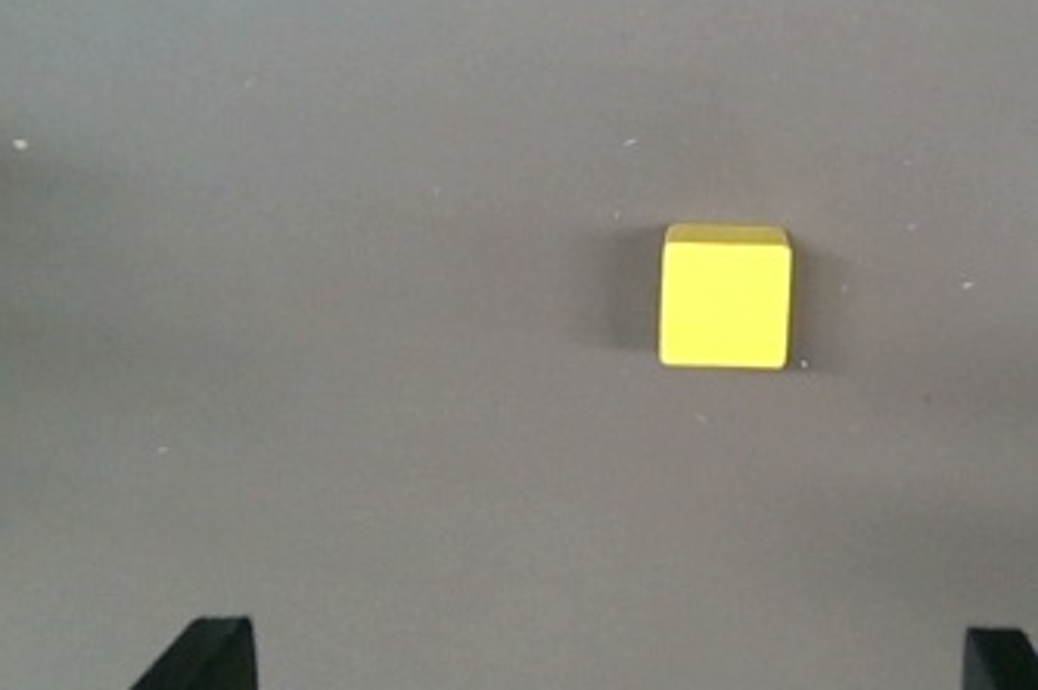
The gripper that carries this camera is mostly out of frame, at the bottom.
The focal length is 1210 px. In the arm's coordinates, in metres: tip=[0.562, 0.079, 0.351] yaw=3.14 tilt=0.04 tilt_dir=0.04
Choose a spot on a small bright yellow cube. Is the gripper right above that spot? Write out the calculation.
Small bright yellow cube: at (725, 299)
Spot straight below the gripper: (699, 281)
Error right in the image: about 0.010 m
Error up in the image: about -0.008 m
Image right, in the arm's axes = (cos(yaw), sin(yaw)) = (cos(3.14), sin(3.14)) = (-1.000, 0.002)
Image up, in the arm's axes = (-sin(yaw), cos(yaw)) = (-0.002, -1.000)
Move = error right * image right + error up * image up = 0.010 * (-1.000, 0.002) + (-0.008) * (-0.002, -1.000) = (-0.010, 0.008) m
Target = tip + move = (0.562, 0.079) + (-0.010, 0.008) = (0.552, 0.087) m
Length of the move = sqrt((-0.010)^2 + 0.008^2) = 0.013 m
Lined up (within 0.02 m)? 0.013 < 0.02, so yes
